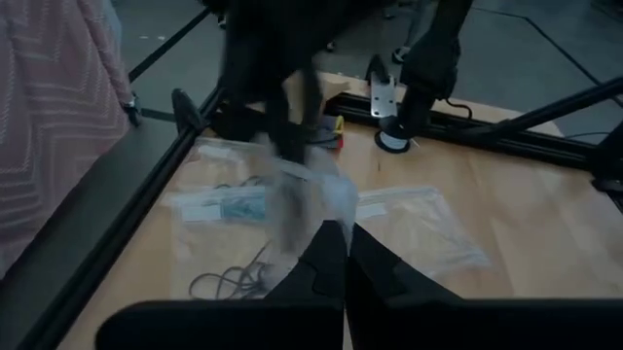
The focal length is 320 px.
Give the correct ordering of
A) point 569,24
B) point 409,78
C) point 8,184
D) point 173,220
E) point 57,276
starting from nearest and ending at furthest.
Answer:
1. point 173,220
2. point 409,78
3. point 8,184
4. point 57,276
5. point 569,24

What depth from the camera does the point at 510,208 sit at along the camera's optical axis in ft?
1.63

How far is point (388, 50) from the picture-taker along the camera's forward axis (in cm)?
268.6

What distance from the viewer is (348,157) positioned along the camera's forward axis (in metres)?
0.53

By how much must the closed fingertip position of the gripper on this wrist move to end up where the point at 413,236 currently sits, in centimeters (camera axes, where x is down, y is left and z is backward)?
(6.1, -12.5, -31.9)

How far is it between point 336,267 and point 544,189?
0.62 meters

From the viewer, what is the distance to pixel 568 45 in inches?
138.07

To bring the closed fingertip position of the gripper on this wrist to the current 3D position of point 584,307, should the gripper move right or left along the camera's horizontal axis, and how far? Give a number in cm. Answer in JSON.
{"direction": "right", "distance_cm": 2.1}

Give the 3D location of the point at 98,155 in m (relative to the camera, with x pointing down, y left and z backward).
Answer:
(-0.084, 0.801, -1.165)

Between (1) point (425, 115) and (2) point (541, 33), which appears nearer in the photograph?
(1) point (425, 115)

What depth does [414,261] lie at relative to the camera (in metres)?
0.40

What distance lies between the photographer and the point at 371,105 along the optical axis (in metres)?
0.62

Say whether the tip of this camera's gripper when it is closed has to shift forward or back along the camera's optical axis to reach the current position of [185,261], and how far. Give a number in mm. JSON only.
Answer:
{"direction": "forward", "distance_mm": 247}

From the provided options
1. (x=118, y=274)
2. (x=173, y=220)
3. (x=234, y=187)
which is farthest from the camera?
(x=234, y=187)

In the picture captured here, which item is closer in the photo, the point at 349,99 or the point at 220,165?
the point at 220,165

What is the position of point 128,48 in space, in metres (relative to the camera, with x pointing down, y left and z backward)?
(-0.908, 1.299, -2.183)

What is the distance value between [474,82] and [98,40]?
2516 millimetres

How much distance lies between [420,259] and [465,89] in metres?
2.37

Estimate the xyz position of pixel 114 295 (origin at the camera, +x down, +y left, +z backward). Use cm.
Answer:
(12.1, 20.6, -32.2)

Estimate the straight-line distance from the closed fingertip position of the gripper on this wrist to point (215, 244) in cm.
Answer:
30.0

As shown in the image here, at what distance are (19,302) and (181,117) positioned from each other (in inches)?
34.77

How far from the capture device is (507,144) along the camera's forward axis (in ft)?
1.96

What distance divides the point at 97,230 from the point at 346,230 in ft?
4.25

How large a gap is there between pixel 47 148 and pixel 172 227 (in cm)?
90.7

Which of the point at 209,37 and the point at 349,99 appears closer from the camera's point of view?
the point at 349,99

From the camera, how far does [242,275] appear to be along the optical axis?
1.163ft

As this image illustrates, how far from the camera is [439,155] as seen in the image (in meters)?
0.57
